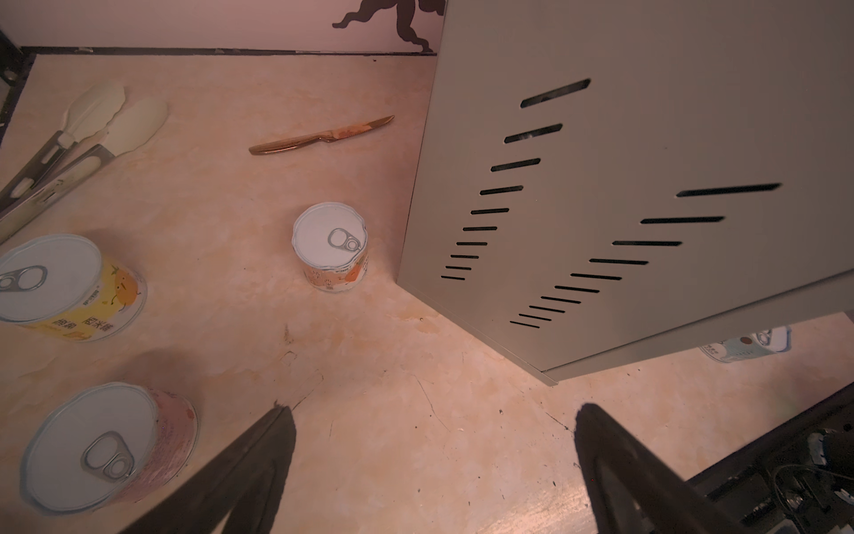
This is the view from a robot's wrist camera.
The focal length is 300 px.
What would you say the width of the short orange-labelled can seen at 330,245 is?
0.072 m
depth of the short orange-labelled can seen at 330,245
0.302 m
